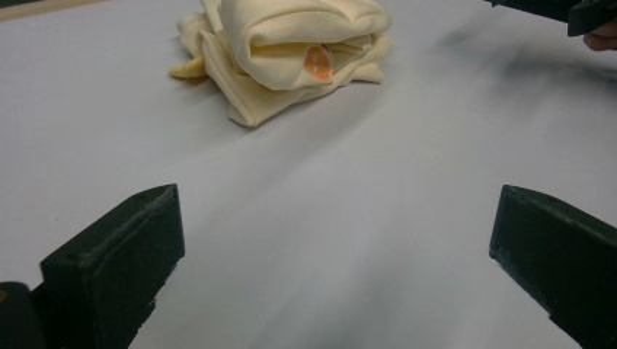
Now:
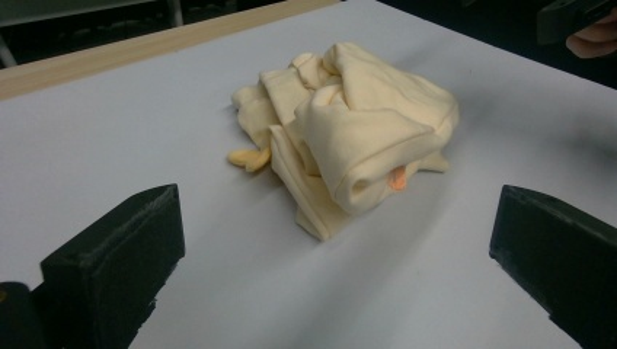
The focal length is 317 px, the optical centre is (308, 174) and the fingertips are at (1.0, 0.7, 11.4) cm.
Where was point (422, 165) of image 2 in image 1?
[357, 74]
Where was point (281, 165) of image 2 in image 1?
[210, 63]
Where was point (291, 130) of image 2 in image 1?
[221, 35]
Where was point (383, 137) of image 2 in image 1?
[281, 4]
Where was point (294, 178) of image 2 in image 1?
[221, 71]
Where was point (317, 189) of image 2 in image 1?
[245, 83]
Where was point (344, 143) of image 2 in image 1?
[244, 10]
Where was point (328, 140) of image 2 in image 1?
[233, 12]
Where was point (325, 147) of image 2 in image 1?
[231, 20]
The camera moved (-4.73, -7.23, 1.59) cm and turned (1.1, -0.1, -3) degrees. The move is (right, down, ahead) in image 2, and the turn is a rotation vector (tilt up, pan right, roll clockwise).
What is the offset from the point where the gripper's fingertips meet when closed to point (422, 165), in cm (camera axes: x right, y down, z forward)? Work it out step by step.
In image 1: (357, 74)
Lens distortion: small
Without the rotation = (357, 74) rotated by (-1.1, 0.1, 3) degrees = (362, 83)
Shift in y = 83 − 165 = -82 px
Pixels from centre = 83 − 174 = -91 px
Depth = (focal length × move down − pixels from centre × move ahead) / shift = (317 × (-7.23) − (-91) × 1.59) / (-82) = (-2291.91 − (-144.69)) / (-82) = -2147.22 / (-82) = 26.2 cm
Right of the camera = (x − centre x) × depth / focal length = (422 − 308) × 26.2 / 317 = 9.4 cm
Down from the camera = (y − centre y) × depth / focal length = (165 − 174) × 26.2 / 317 = -0.7 cm
From the fingertips = (right, down, depth) − fingertips = (9.4, -0.7, 26.2) − (1.0, 0.7, 11.4) = (8.4, -1.4, 14.8) cm
Between the fingers? no
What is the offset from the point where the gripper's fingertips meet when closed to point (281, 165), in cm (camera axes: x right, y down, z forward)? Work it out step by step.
In image 1: (210, 63)
Lens distortion: small
Without the rotation = (210, 63) rotated by (-1.1, 0.1, 3) degrees = (217, 65)
Shift in y = 65 − 165 = -100 px
Pixels from centre = 65 − 174 = -109 px
Depth = (focal length × move down − pixels from centre × move ahead) / shift = (317 × (-7.23) − (-109) × 1.59) / (-100) = (-2291.91 − (-173.31)) / (-100) = -2118.6 / (-100) = 21.2 cm
Right of the camera = (x − centre x) × depth / focal length = (281 − 308) × 21.2 / 317 = -1.8 cm
Down from the camera = (y − centre y) × depth / focal length = (165 − 174) × 21.2 / 317 = -0.6 cm
From the fingertips = (right, down, depth) − fingertips = (-1.8, -0.6, 21.2) − (1.0, 0.7, 11.4) = (-2.8, -1.3, 9.8) cm
Between the fingers? no
